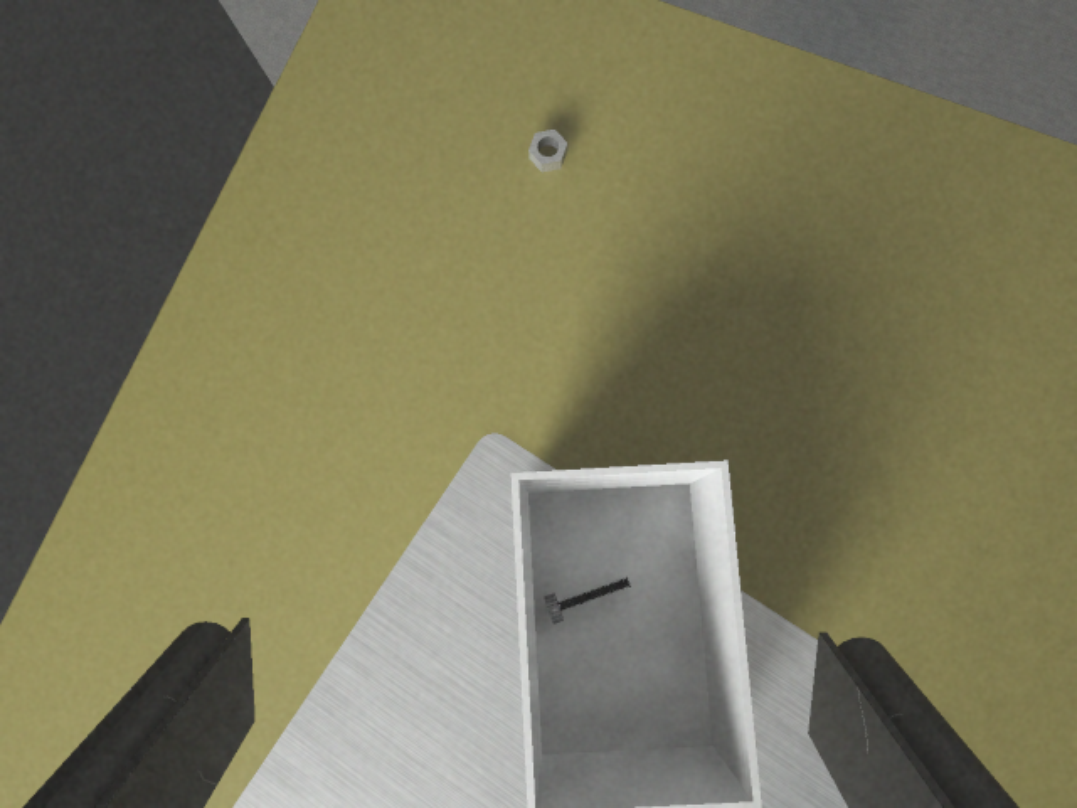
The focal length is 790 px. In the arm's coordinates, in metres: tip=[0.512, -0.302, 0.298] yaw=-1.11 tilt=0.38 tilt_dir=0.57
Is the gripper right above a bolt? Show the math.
Bolt: at (581, 598)
Spot straight below the gripper: (555, 583)
Gap right in the picture ≈ 0.013 m
Gap up in the picture ≈ -0.006 m
Picture right, in the arm's axes = (cos(yaw), sin(yaw)) = (cos(-1.11), sin(-1.11)) = (0.445, -0.896)
Picture up, in the arm's axes = (-sin(yaw), cos(yaw)) = (0.896, 0.445)
Move = gap right × picture right + gap up × picture up = 0.013 × (0.445, -0.896) + (-0.006) × (0.896, 0.445) = (0.000, -0.014) m
Target = tip + move = (0.512, -0.302) + (0.000, -0.014) = (0.512, -0.316) m
Distance to move = √(0.000² + (-0.014)²) = 0.014 m
Lined up (within 0.02 m)? 0.014 < 0.02, so yes
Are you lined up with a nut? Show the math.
Nut: at (547, 140)
Spot straight below the gripper: (555, 583)
Gap right in the picture ≈ -0.010 m
Gap up in the picture ≈ 0.245 m
Picture right, in the arm's axes = (cos(yaw), sin(yaw)) = (cos(-1.11), sin(-1.11)) = (0.445, -0.896)
Picture up, in the arm's axes = (-sin(yaw), cos(yaw)) = (0.896, 0.445)
Move = gap right × picture right + gap up × picture up = -0.010 × (0.445, -0.896) + 0.245 × (0.896, 0.445) = (0.215, 0.118) m
Target = tip + move = (0.512, -0.302) + (0.215, 0.118) = (0.727, -0.184) m
Distance to move = √(0.215² + 0.118²) = 0.245 m
Lined up (within 0.02 m)? 0.245 ≥ 0.02, so no
